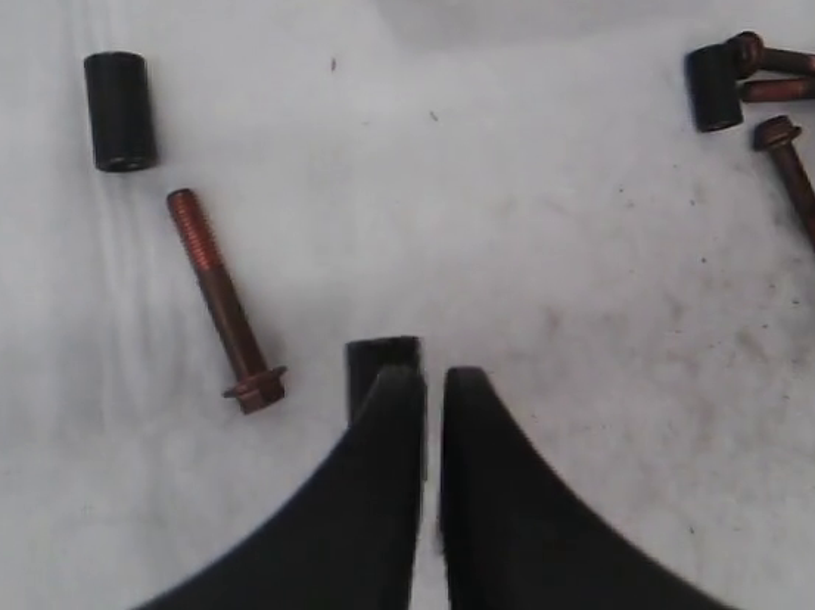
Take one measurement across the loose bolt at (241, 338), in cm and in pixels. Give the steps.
Actual span ~ 6.6 cm
Edges: (204, 211), (261, 408)
Span in the image = sqrt((261 - 204)**2 + (408 - 211)**2) = 205 px
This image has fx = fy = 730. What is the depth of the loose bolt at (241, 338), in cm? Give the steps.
Distance = focal length * actual span / span in the image = 730 * 6.6 / 205 = 23.5 cm
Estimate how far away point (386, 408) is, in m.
0.10
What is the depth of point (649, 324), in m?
0.30
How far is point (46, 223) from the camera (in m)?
0.22
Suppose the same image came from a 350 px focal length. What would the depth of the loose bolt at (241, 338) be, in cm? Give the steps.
Distance = focal length * actual span / span in the image = 350 * 6.6 / 205 = 11.3 cm
